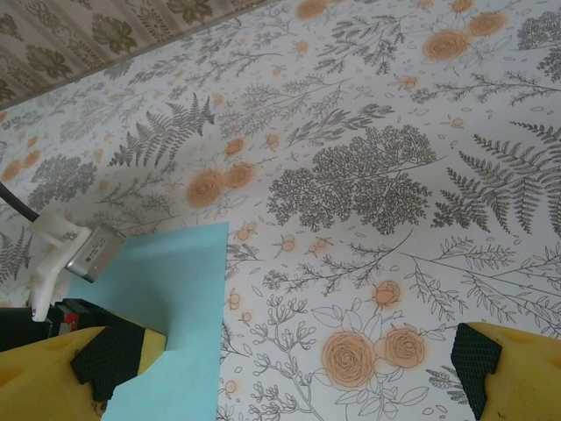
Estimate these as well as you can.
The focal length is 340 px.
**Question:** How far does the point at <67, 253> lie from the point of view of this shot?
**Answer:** Roughly 24 centimeters from the viewpoint.

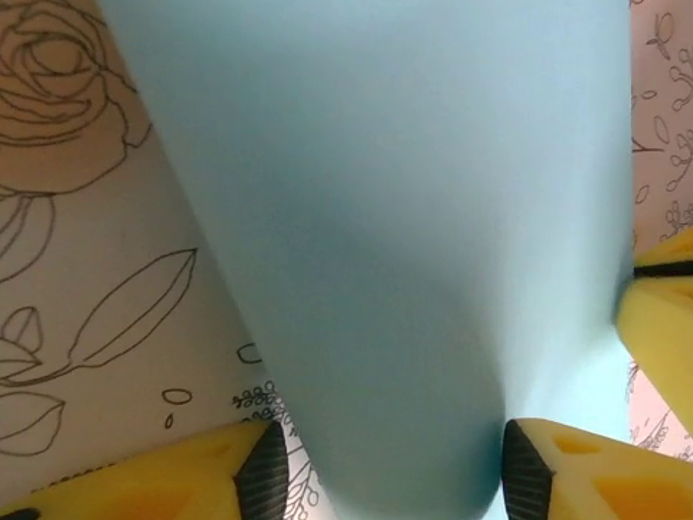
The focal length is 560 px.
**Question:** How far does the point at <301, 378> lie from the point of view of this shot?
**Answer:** Roughly 9 centimeters from the viewpoint.

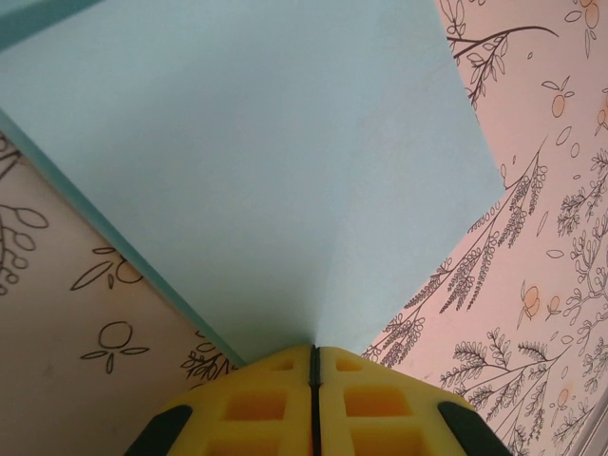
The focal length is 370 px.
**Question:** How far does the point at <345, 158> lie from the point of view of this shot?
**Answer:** Roughly 9 centimeters from the viewpoint.

